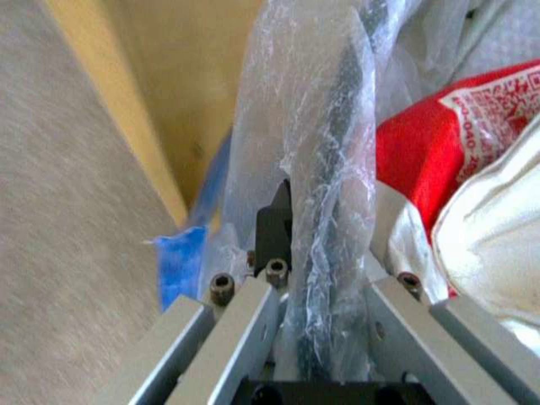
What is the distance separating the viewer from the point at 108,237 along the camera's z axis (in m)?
0.401

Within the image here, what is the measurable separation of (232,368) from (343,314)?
0.139 ft

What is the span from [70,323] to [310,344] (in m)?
0.410

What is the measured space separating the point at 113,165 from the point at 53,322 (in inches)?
7.18

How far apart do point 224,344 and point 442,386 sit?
0.172 feet

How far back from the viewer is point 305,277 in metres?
0.091

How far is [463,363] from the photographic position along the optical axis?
2.50 inches

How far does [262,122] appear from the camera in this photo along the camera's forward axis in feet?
0.487

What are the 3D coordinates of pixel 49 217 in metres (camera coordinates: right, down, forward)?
(-0.321, 0.015, 0.397)

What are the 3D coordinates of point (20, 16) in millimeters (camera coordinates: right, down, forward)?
(-418, -237, 458)

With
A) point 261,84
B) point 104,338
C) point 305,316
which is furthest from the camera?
point 104,338

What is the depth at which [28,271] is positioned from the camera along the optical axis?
0.378 meters

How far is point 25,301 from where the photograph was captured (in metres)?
0.370

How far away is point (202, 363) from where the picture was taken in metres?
0.067

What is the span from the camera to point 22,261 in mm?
380

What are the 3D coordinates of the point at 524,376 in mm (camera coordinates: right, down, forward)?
(58, 29, 62)

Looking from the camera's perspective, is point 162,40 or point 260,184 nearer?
point 260,184

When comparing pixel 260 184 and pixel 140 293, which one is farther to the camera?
pixel 140 293

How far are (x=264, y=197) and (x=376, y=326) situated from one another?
7.8cm

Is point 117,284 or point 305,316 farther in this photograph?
point 117,284

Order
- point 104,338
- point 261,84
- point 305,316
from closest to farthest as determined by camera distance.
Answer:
point 305,316 → point 261,84 → point 104,338

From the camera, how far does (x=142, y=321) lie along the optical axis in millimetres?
383

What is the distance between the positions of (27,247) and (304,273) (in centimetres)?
46.0
